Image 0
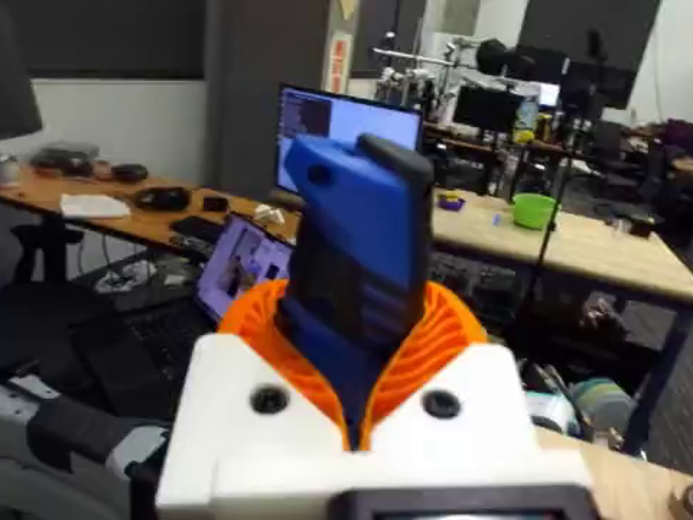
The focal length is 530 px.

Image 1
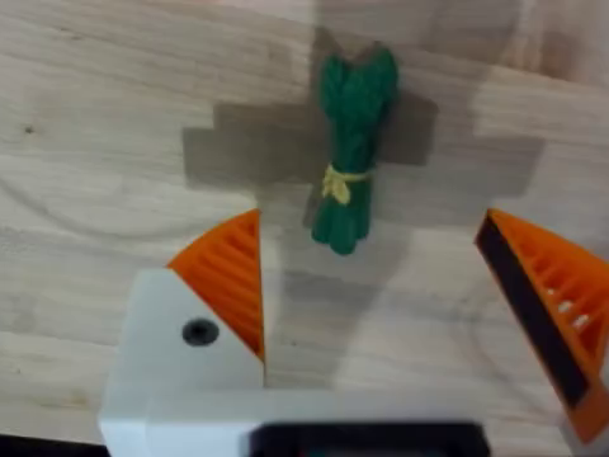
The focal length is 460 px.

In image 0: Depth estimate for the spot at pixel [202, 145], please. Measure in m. 3.20m.
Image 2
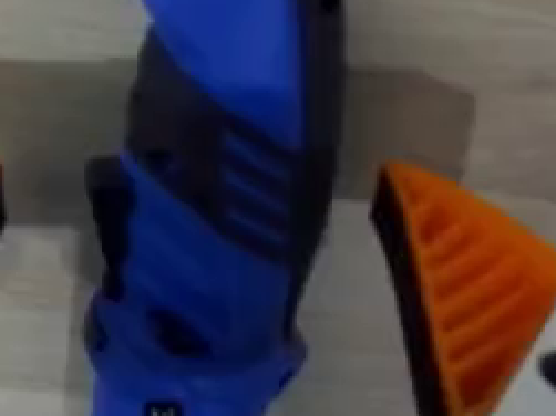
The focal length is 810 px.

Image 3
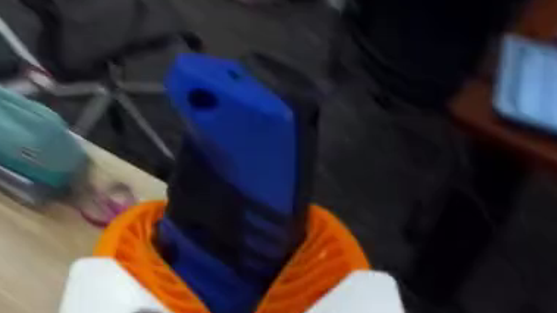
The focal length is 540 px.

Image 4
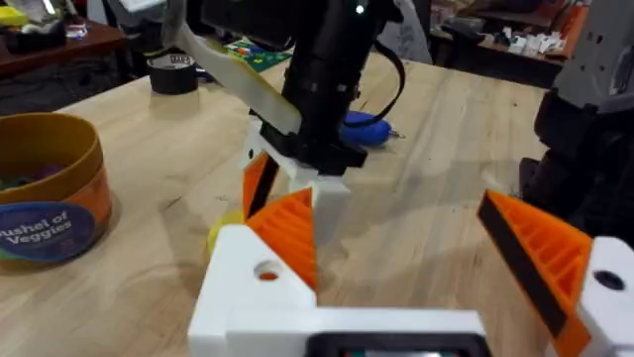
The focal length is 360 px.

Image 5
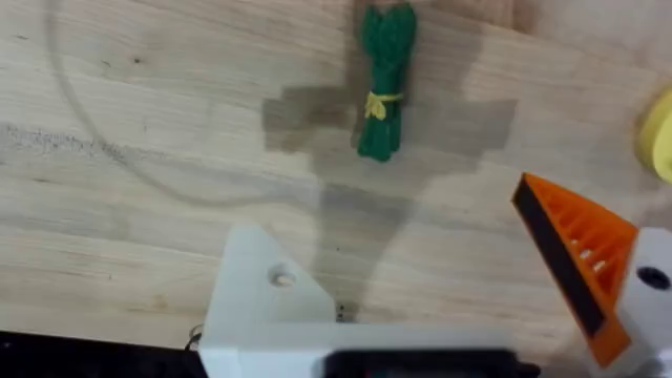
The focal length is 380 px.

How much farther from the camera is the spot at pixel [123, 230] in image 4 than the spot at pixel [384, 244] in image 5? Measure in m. 0.06m.
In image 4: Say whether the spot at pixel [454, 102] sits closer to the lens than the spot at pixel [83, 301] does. No.
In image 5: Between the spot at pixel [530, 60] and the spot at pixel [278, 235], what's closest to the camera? The spot at pixel [530, 60].
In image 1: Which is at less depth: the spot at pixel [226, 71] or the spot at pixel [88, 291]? The spot at pixel [226, 71].
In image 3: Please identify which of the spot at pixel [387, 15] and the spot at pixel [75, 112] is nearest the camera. The spot at pixel [387, 15].
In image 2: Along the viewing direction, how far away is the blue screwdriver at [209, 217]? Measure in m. 0.18m.
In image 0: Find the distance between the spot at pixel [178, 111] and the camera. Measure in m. 2.91m.
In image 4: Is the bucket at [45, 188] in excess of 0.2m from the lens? Yes.
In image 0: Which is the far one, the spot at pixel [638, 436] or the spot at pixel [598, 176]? The spot at pixel [598, 176].
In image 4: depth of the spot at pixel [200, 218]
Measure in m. 0.41m.
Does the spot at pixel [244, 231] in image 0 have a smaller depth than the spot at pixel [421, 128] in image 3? Yes.
